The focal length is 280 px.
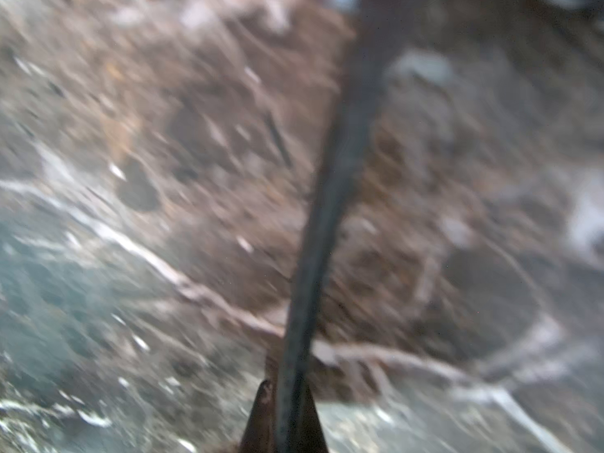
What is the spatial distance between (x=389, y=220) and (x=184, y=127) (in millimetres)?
60

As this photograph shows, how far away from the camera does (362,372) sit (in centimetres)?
8.8

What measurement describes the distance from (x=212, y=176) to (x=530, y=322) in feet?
0.294

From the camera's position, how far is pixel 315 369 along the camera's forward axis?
3.60 inches

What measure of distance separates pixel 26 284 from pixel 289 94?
139 millimetres

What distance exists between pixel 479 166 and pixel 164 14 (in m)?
0.083

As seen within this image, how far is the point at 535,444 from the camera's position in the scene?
3.25 inches

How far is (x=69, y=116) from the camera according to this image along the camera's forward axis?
0.269 ft

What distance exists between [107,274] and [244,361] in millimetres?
61

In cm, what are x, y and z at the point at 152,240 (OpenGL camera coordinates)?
(-5.1, -0.5, -9.0)

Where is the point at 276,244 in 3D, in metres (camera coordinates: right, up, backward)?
(-0.008, -0.005, -0.080)

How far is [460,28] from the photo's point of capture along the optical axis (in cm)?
5.8

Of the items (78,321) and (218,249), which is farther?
(78,321)

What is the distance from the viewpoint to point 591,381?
0.242 ft

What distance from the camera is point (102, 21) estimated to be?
71 mm

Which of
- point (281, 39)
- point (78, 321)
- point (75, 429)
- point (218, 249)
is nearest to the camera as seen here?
point (281, 39)

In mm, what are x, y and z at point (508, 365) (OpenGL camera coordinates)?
(54, -34, -77)

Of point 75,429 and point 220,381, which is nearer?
point 220,381

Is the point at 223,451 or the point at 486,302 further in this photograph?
the point at 223,451

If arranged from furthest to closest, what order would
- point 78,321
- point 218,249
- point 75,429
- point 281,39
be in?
point 75,429, point 78,321, point 218,249, point 281,39

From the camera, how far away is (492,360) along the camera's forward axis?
7.8 centimetres

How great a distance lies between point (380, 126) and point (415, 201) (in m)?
0.019

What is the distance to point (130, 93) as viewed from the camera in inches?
2.97
